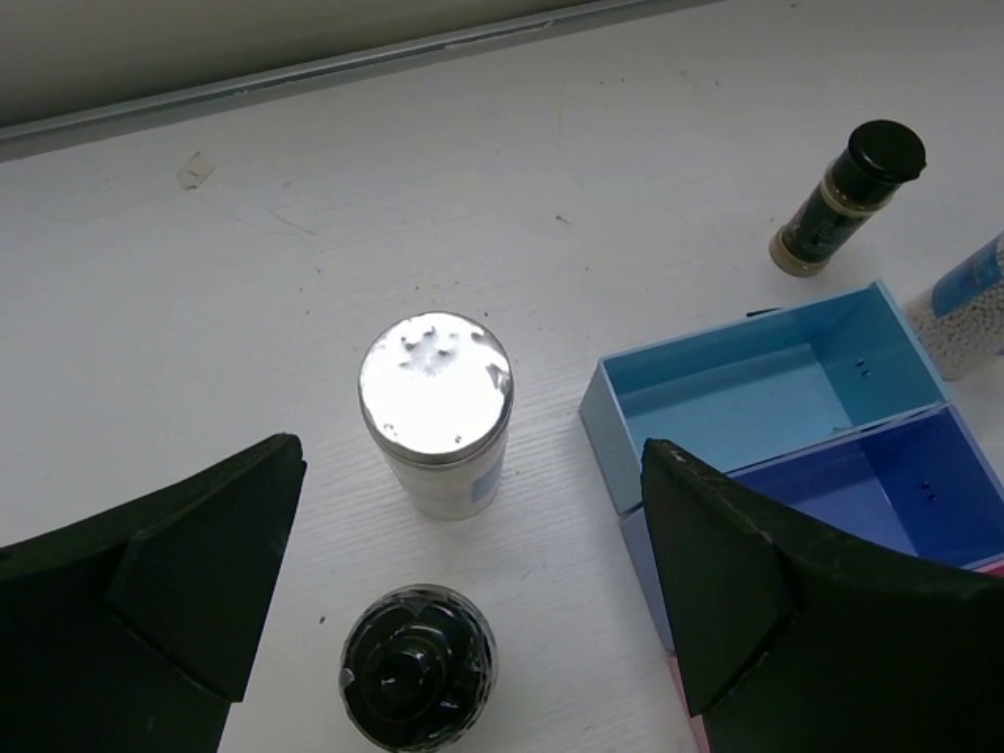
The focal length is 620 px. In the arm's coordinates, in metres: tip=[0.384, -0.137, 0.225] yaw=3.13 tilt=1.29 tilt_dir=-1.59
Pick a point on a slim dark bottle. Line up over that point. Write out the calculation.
Slim dark bottle: pixel (883, 157)
Going straight down, the gripper lands at: (463, 562)
Error right in the picture ≈ 0.221 m
Error up in the picture ≈ 0.200 m
Picture right, in the arm's axes = (cos(yaw), sin(yaw)) = (cos(3.13), sin(3.13)) = (-1.000, 0.012)
Picture up, in the arm's axes = (-sin(yaw), cos(yaw)) = (-0.012, -1.000)
Move = error right × picture right + error up × picture up = 0.221 × (-1.000, 0.012) + 0.200 × (-0.012, -1.000) = (-0.223, -0.197) m
New position = tip + move = (0.384, -0.137) + (-0.223, -0.197) = (0.161, -0.334) m
Distance to move = √((-0.223)² + (-0.197)²) = 0.298 m
Lined up to begin with (within 0.02 m)? 0.298 ≥ 0.02, so no
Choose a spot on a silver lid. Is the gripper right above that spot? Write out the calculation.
Silver lid: pixel (433, 375)
Going straight down, the gripper lands at: (463, 562)
Error right in the picture ≈ -0.014 m
Error up in the picture ≈ 0.049 m
Picture right, in the arm's axes = (cos(yaw), sin(yaw)) = (cos(3.13), sin(3.13)) = (-1.000, 0.012)
Picture up, in the arm's axes = (-sin(yaw), cos(yaw)) = (-0.012, -1.000)
Move = error right × picture right + error up × picture up = -0.014 × (-1.000, 0.012) + 0.049 × (-0.012, -1.000) = (0.013, -0.049) m
New position = tip + move = (0.384, -0.137) + (0.013, -0.049) = (0.397, -0.186) m
Distance to move = √(0.013² + (-0.049)²) = 0.051 m
Lined up (within 0.02 m)? 0.051 ≥ 0.02, so no
